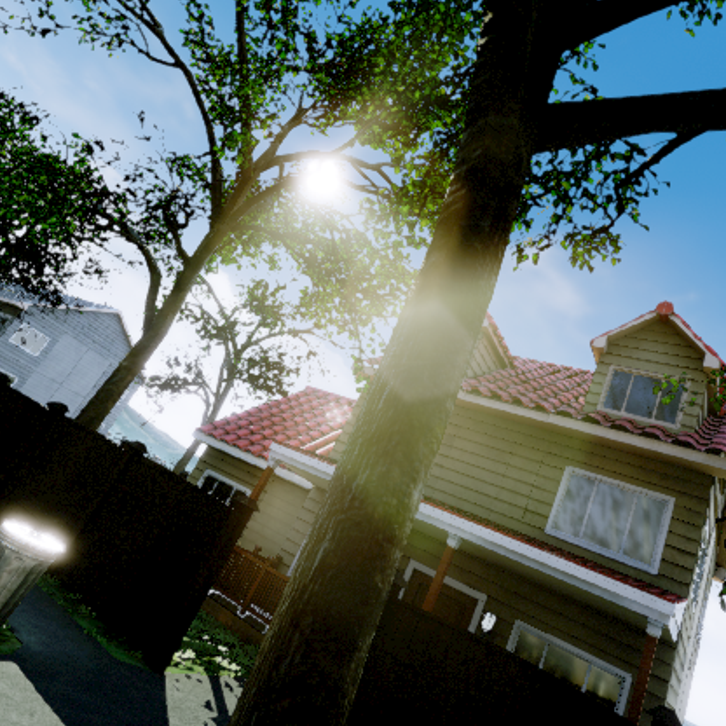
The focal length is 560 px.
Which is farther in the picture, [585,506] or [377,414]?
[585,506]

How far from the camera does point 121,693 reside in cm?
639

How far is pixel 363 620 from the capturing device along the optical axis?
2.96 metres

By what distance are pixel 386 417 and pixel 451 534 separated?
23.2 feet

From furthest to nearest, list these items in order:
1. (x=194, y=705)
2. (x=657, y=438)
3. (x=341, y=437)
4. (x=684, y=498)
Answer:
(x=341, y=437)
(x=657, y=438)
(x=684, y=498)
(x=194, y=705)

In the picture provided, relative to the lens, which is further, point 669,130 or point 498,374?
point 498,374

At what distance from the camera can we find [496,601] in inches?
420

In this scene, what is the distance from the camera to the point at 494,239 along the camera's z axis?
371cm

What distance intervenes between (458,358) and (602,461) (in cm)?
874

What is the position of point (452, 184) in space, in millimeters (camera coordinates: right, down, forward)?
(579, -1135, 3411)

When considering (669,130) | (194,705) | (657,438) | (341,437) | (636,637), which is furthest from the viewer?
(341,437)

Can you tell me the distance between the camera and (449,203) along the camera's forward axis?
3.41m

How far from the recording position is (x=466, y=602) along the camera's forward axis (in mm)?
10945

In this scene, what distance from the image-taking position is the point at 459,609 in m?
11.0

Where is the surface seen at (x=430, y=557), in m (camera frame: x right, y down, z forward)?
(1.42, 3.91, 11.66)

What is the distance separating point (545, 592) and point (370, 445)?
8632 millimetres

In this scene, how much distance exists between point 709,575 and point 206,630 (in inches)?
476

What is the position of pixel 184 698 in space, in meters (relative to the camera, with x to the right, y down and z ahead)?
(-2.04, 3.89, 7.06)

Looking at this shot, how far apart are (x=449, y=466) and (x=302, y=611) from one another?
9.78 metres

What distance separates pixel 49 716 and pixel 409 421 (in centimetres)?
442

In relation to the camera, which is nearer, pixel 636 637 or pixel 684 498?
pixel 636 637

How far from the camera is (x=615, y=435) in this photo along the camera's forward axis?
10.6 m

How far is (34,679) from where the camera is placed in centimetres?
575
